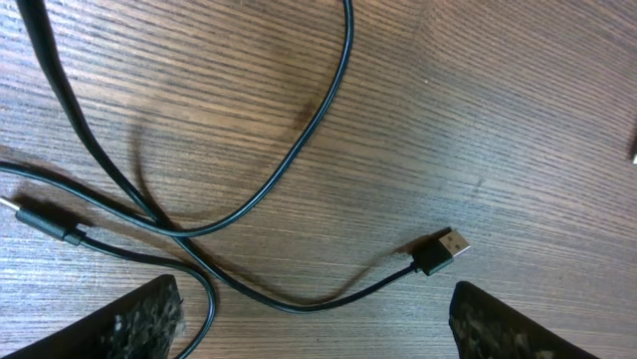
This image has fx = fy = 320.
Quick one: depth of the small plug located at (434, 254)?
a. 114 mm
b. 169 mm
b
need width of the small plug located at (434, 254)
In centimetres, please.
1.5 cm.
